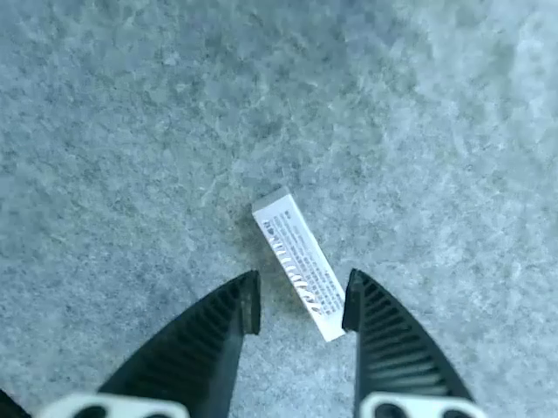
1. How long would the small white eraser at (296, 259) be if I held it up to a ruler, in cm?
6.1 centimetres.
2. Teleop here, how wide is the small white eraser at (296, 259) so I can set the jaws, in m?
0.015 metres.
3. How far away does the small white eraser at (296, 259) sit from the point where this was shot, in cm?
14.2 centimetres.
